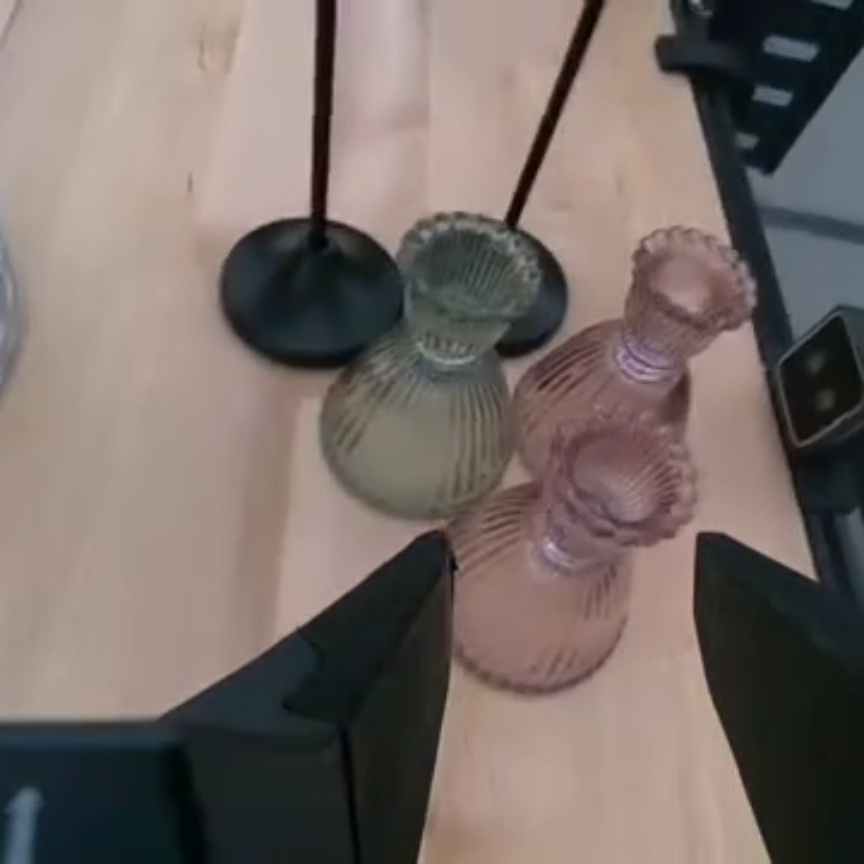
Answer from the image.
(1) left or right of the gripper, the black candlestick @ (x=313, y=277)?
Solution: left
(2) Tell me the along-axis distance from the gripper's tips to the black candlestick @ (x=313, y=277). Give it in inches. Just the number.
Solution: 7.6
